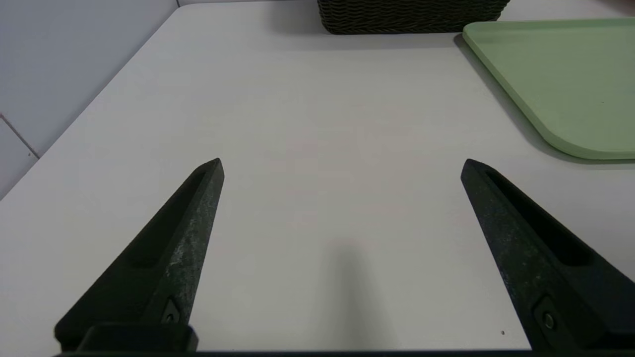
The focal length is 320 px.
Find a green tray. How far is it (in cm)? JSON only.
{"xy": [561, 62], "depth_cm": 36.0}
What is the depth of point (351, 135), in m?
0.284
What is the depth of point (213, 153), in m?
0.273
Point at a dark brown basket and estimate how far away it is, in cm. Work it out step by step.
Location: (351, 16)
Opposite edges: (321, 17), (498, 17)
Size in pixels = 498 - 321 = 177 px
Actual size ~ 23.1 cm
Depth = focal length * actual size / size in pixels = 320 * 23.1 / 177 = 41.8 cm
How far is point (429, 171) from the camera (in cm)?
25.0
